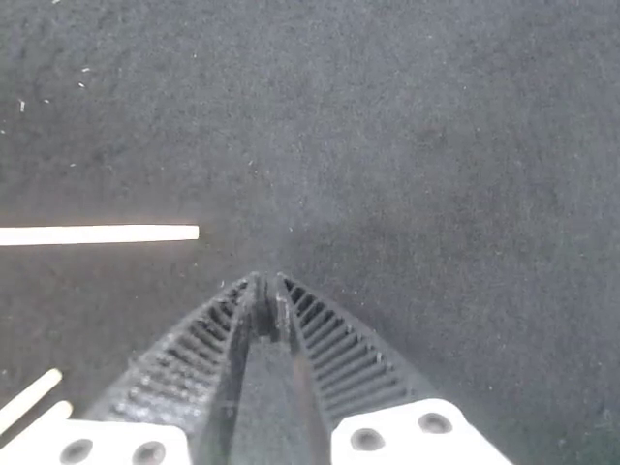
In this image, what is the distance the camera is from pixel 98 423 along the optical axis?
0.077m

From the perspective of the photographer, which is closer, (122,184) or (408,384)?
(408,384)

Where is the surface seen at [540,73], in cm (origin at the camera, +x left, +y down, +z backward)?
(-8.3, -5.4, -15.6)

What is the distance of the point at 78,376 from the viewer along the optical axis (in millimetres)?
146

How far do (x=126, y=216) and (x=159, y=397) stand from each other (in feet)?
0.275

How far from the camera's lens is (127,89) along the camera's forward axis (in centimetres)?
15.8

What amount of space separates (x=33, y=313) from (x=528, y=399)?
16.6cm

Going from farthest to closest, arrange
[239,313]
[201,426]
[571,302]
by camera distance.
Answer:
[571,302] → [239,313] → [201,426]

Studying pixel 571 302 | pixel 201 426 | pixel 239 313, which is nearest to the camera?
pixel 201 426

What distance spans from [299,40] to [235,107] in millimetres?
34

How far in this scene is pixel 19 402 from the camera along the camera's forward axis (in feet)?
0.473

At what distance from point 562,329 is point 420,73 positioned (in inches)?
3.91

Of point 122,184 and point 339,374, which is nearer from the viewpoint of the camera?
point 339,374

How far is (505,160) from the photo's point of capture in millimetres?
153

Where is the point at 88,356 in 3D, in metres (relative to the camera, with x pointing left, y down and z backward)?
(0.071, 0.043, -0.147)

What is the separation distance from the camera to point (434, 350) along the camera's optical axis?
5.73 inches

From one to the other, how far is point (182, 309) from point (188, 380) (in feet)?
0.202

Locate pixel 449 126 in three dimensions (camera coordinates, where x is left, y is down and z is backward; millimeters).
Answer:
(-51, -35, -154)

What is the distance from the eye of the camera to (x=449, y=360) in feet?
0.476

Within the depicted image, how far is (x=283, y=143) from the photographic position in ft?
0.506

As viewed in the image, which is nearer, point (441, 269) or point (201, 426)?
point (201, 426)

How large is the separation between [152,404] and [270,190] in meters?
0.085

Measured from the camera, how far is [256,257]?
0.491ft
